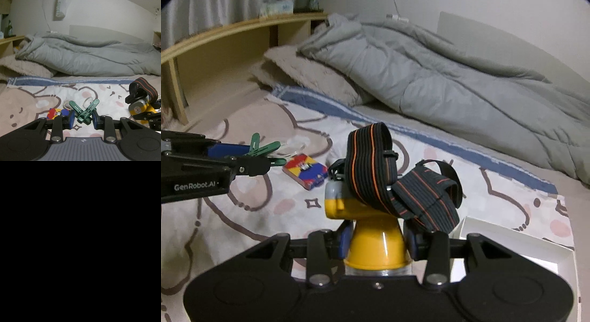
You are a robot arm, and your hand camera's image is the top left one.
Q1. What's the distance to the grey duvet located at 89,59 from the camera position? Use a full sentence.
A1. From the lens, the grey duvet located at 89,59 is about 69.9 centimetres away.

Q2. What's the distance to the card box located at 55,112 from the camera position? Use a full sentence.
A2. From the lens, the card box located at 55,112 is about 34.1 centimetres away.

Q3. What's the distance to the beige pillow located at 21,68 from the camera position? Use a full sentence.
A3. From the lens, the beige pillow located at 21,68 is about 48.8 centimetres away.

